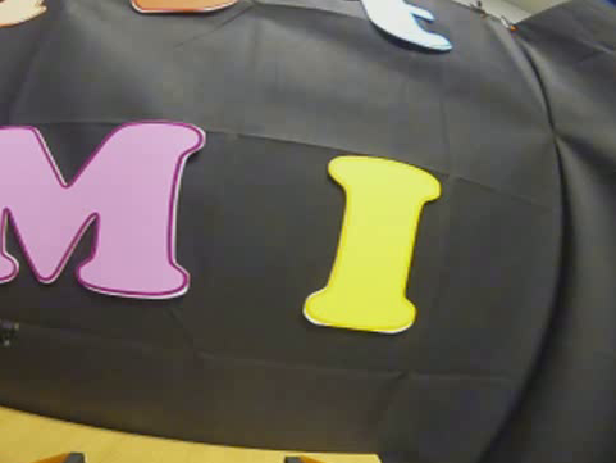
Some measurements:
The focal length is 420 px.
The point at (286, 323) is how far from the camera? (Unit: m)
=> ~0.550m
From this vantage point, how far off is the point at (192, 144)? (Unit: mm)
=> ~525mm
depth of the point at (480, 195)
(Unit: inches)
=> ~24.3in
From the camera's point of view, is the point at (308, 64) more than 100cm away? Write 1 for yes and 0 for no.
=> 0
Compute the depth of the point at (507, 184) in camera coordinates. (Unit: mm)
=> ~633mm
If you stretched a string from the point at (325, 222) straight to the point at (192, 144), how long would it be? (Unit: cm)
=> ~21.6cm
